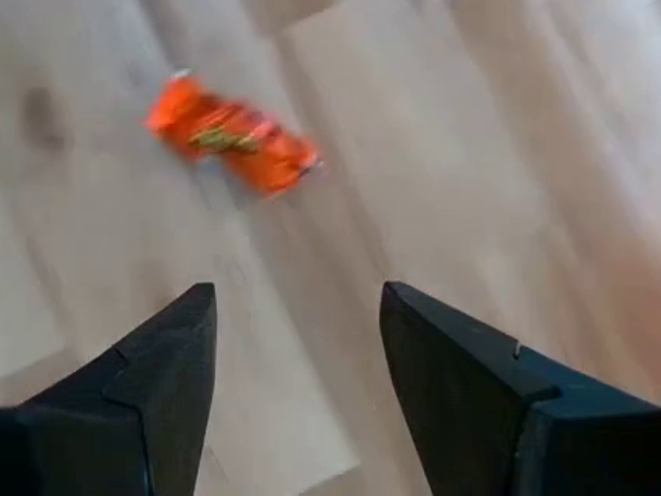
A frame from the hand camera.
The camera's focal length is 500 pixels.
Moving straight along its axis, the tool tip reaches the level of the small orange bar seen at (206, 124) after 120 mm.
